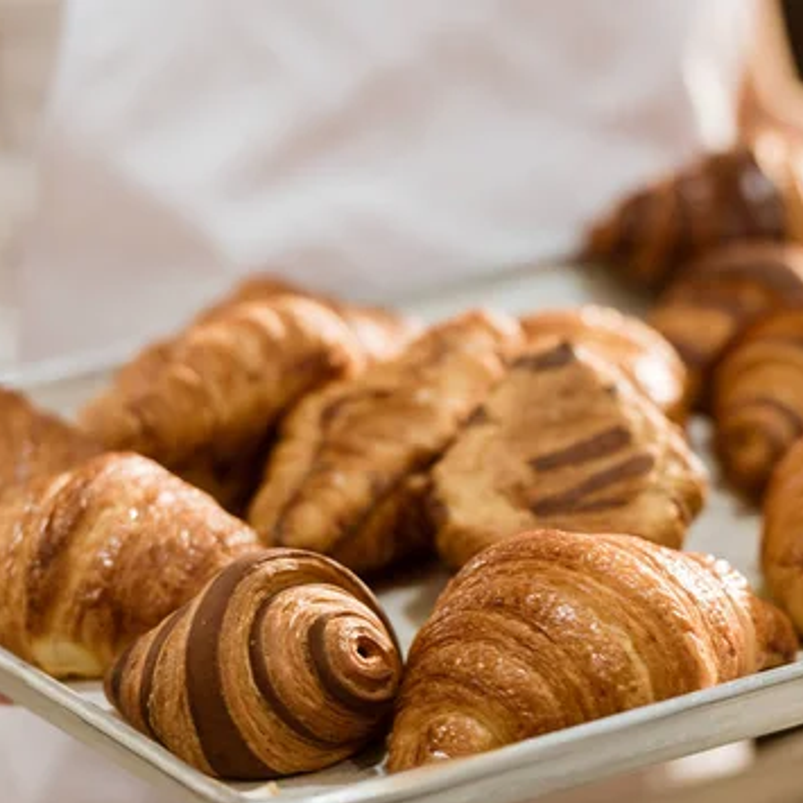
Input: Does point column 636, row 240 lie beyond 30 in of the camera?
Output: yep
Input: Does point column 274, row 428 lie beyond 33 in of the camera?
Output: yep
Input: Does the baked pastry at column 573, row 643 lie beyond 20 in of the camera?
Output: yep
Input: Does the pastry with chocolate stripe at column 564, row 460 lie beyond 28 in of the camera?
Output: yep
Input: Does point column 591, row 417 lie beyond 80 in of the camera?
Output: nope
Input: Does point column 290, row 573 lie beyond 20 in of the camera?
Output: yep
